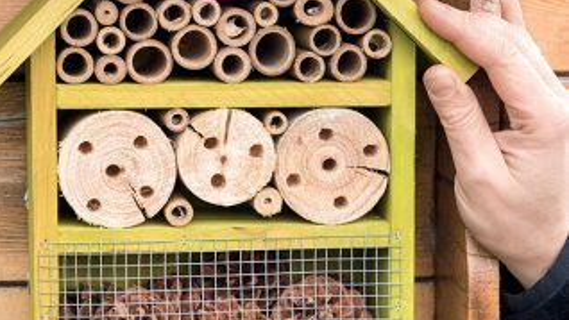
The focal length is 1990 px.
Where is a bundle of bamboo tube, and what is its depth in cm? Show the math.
Position in the image: (222, 31)
Endpoints: (61, 31), (380, 20)
Span in the image = √((380 - 61)² + (31 - 20)²) = 319 px
Actual span ≈ 17.2 cm
Depth = focal length · actual span / span in the image = 1990 · 17.2 / 319 = 107.3 cm
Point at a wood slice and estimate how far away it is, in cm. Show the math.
Position in the image: (331, 165)
Endpoints: (319, 224), (346, 109)
Span in the image = √((346 - 319)² + (224 - 109)²) = 118 px
Actual span ≈ 6.4 cm
Depth = focal length · actual span / span in the image = 1990 · 6.4 / 118 = 107.9 cm
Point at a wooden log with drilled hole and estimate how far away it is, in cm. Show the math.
Position in the image: (117, 168)
Endpoints: (72, 124), (160, 211)
Span in the image = √((160 - 72)² + (211 - 124)²) = 124 px
Actual span ≈ 6.6 cm
Depth = focal length · actual span / span in the image = 1990 · 6.6 / 124 = 105.9 cm
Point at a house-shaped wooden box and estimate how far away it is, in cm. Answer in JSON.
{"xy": [226, 252], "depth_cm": 110.2}
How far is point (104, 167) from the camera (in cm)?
106.5
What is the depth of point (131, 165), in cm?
106.4
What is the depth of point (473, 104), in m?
1.090
